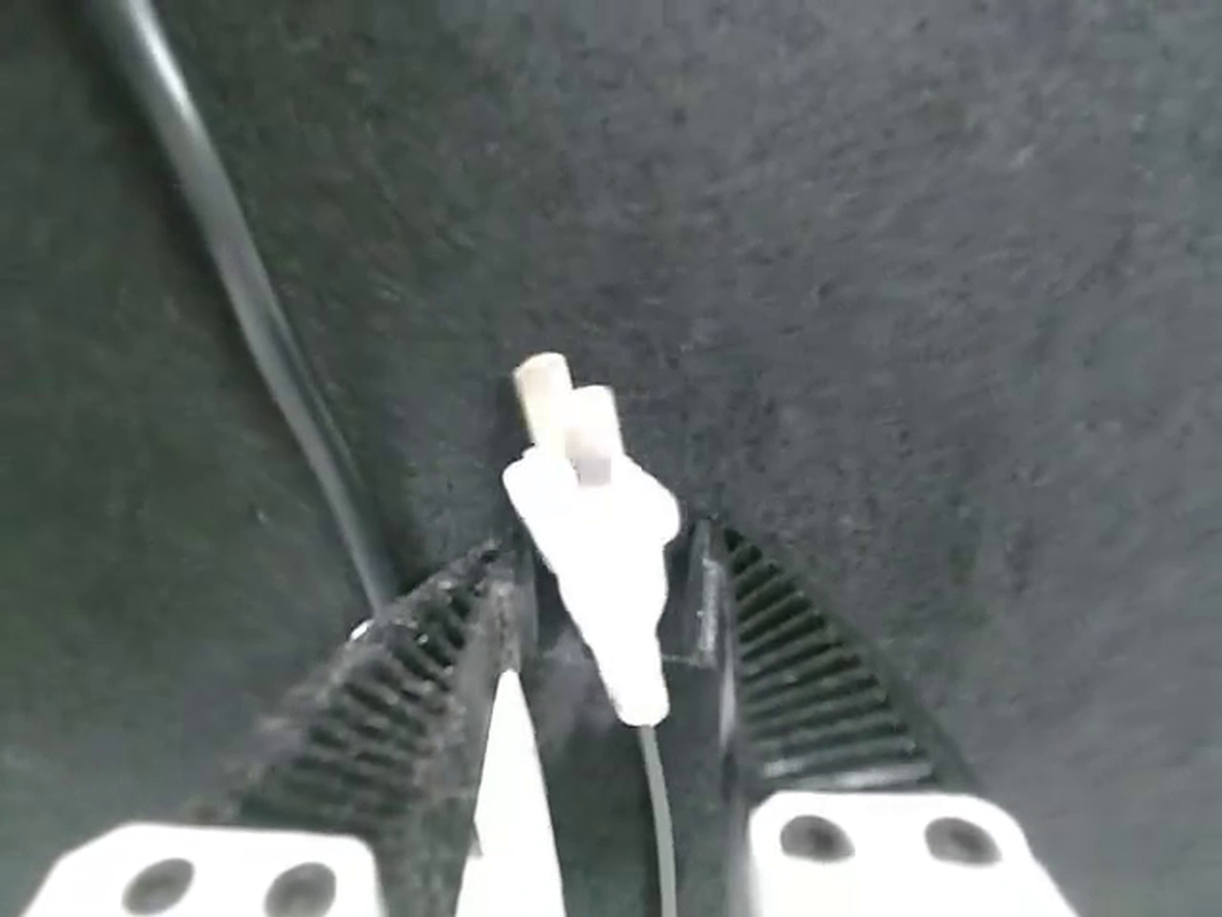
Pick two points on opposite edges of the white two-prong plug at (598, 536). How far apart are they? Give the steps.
Actual span ≈ 1.9 cm
Edge pixels: (546, 563), (674, 499)
Apparent span = √((674 − 546)² + (563 − 499)²) = 143 px
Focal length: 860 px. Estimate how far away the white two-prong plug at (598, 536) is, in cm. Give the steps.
Distance from the camera = focal length × actual span ÷ apparent span = 860 × 1.9 ÷ 143 = 11.4 cm
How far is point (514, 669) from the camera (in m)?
0.117
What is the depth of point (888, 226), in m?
0.107
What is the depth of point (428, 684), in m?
0.096
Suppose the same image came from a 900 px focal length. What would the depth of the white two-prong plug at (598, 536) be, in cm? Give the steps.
Distance from the camera = focal length × actual span ÷ apparent span = 900 × 1.9 ÷ 143 = 12.0 cm
